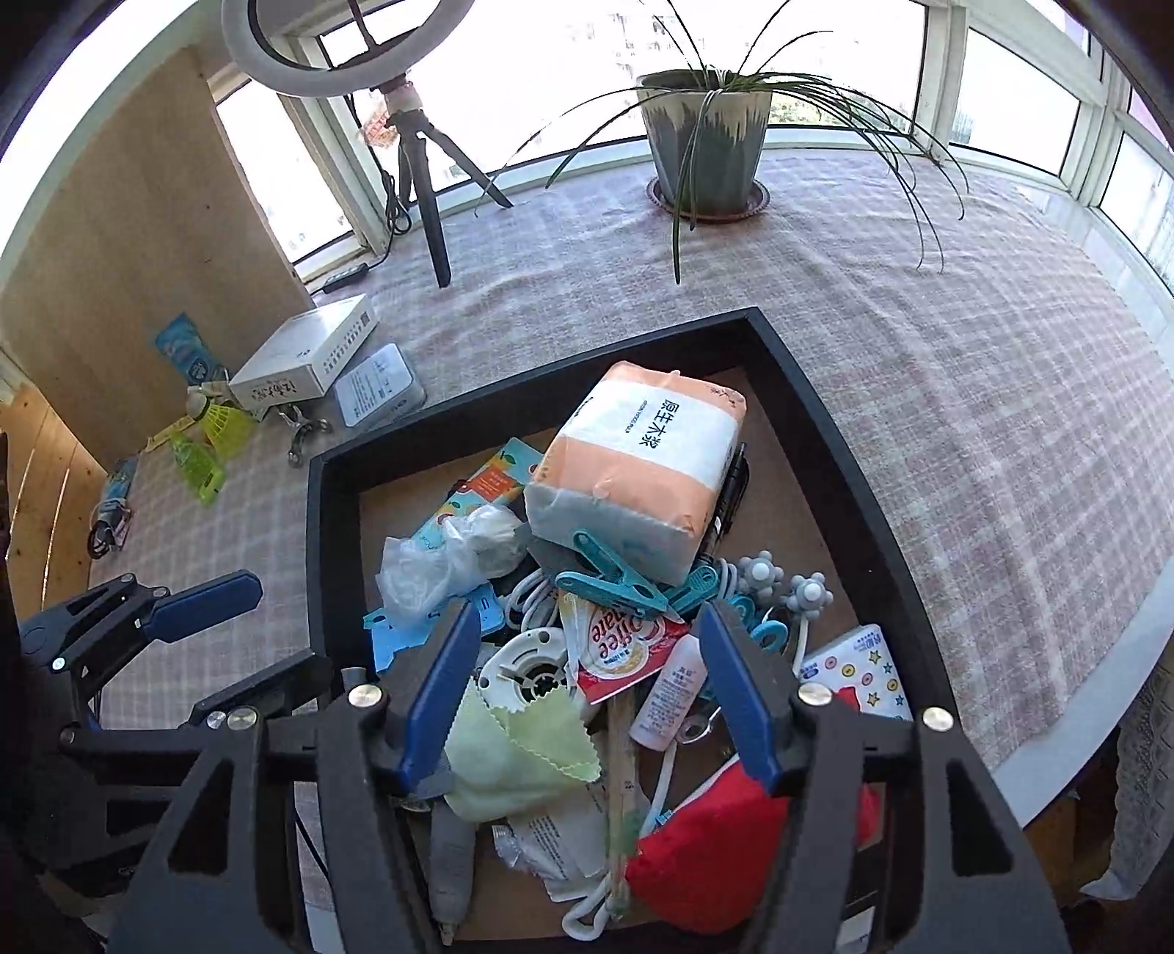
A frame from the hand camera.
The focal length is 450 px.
- Could you check if the small white bottle at (672, 698) is to the left or right of the crumpled plastic bag at (441, 558) in this image?
(1) left (2) right
- 2
- Which way across the photo must the crumpled plastic bag at (441, 558) be dragged so that it reaches the red pouch at (712, 845)? Choose right or left.
(1) left (2) right
- 2
- In the picture, would the crumpled plastic bag at (441, 558) be moved right or left to get to the orange tissue pack at (639, 470)?
(1) left (2) right
- 2
- Taking the crumpled plastic bag at (441, 558) as the fixed target, in which direction, right or left, must the black tray at (807, 422) travel within the frame?
(1) right (2) left
- 2
- In this photo, which way must the small white bottle at (672, 698) travel vertically to reach the black tray at (807, 422): up or down?
(1) up (2) down
- 1
- Is the width of the orange tissue pack at (639, 470) over 10 centimetres?
(1) Yes (2) No
- 2
